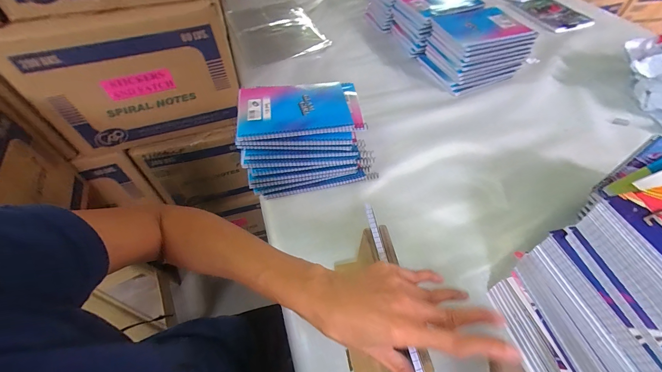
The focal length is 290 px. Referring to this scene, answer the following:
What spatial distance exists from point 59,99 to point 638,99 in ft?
4.300

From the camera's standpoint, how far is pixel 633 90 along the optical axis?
72.3 centimetres

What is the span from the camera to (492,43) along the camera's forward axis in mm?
691

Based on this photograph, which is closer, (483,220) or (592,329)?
(592,329)

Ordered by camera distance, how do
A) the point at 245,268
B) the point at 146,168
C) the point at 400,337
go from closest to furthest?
1. the point at 400,337
2. the point at 245,268
3. the point at 146,168

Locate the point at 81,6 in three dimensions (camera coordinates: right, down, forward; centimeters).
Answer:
(-44.0, -31.5, 51.4)

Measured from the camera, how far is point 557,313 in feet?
1.087

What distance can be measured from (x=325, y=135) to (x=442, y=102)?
387 millimetres

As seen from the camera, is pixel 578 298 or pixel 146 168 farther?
pixel 146 168

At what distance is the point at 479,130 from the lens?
663mm

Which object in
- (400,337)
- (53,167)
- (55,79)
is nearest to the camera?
(400,337)

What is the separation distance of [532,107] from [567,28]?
0.485 meters

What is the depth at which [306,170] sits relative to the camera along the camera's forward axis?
528 millimetres

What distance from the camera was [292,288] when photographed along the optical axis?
0.875 feet

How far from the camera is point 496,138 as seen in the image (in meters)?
0.654

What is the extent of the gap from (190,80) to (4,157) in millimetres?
368

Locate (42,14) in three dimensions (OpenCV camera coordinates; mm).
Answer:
(-510, -304, 517)

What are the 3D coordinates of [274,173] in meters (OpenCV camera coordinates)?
(-0.101, -0.022, 0.524)

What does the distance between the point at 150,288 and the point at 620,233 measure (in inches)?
57.16

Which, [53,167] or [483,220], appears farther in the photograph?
[53,167]

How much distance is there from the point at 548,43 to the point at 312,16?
817 mm

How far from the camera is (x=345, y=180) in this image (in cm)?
56.3

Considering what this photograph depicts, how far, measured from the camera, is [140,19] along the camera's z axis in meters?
0.567
